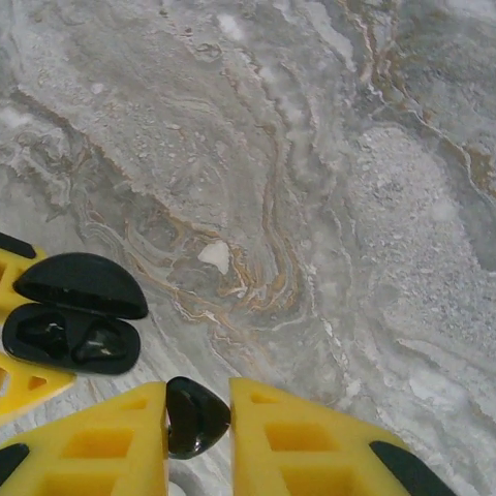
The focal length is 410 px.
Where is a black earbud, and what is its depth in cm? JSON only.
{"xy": [195, 414], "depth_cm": 9.0}
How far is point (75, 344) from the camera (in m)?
0.144
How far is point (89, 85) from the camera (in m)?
0.329
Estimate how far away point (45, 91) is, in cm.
34.3
